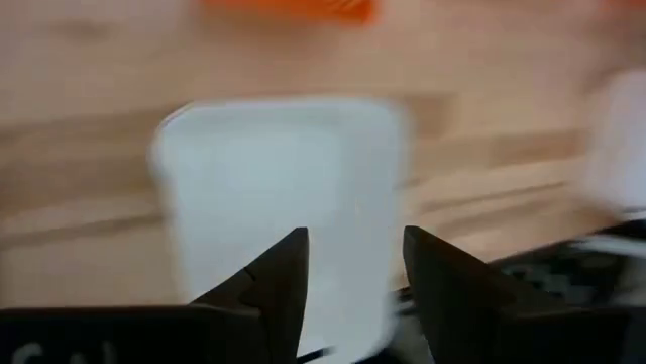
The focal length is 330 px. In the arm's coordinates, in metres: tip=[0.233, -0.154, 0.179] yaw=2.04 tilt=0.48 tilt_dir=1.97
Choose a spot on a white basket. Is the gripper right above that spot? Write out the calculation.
White basket: pixel (278, 192)
Where the gripper would land: (230, 130)
Gap right in the picture ≈ 0.037 m
Gap up in the picture ≈ -0.062 m
Picture right, in the arm's axes = (cos(yaw), sin(yaw)) = (cos(2.04), sin(2.04)) = (-0.452, 0.892)
Picture up, in the arm's axes = (-sin(yaw), cos(yaw)) = (-0.892, -0.452)
Move = gap right × picture right + gap up × picture up = 0.037 × (-0.452, 0.892) + (-0.062) × (-0.892, -0.452) = (0.039, 0.061) m
Target = tip + move = (0.233, -0.154) + (0.039, 0.061) = (0.272, -0.093) m
Distance to move = √(0.039² + 0.061²) = 0.072 m
Lined up (within 0.02 m)? 0.072 ≥ 0.02, so no
